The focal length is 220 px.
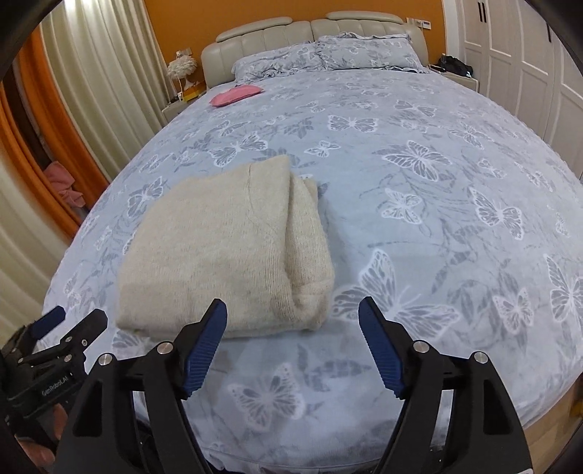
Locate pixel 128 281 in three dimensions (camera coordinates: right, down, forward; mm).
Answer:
(-183, 39, 203)

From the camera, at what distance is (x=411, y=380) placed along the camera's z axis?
0.059m

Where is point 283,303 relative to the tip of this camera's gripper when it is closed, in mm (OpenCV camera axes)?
(-8, 7, 39)

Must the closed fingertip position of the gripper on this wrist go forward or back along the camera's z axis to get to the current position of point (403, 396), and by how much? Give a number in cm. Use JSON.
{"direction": "back", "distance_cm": 7.1}

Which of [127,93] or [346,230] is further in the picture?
[127,93]

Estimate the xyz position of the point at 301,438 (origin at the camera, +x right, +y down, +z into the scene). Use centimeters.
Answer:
(0.8, 16.9, 14.6)

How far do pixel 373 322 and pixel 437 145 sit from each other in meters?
0.466

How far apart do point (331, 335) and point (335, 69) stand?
1443mm

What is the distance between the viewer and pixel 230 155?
48.5 cm

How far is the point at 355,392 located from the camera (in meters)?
0.165

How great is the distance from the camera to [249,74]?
3.780 feet

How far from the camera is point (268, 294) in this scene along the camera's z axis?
6.68 inches

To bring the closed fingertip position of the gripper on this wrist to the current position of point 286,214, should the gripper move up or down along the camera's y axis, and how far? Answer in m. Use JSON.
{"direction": "up", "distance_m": 0.069}

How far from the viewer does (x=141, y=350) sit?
0.222 meters

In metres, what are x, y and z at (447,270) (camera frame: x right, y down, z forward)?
(0.179, 0.028, 0.217)

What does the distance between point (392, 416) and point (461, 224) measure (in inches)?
10.01

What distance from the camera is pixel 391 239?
0.259 metres

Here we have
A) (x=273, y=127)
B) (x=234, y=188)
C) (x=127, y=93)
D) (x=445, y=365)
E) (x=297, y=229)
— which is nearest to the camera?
(x=445, y=365)

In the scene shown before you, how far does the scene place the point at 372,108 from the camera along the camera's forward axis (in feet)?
1.768

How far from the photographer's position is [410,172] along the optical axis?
1.082ft

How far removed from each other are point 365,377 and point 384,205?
0.224m

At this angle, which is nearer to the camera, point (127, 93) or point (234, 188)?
point (234, 188)

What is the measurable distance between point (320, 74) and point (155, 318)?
1310 mm

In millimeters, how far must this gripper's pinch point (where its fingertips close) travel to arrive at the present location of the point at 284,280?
46

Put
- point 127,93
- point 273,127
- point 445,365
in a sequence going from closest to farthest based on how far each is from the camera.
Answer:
point 445,365 → point 273,127 → point 127,93

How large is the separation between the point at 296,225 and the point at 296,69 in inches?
54.68

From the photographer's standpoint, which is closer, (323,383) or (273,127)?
(323,383)
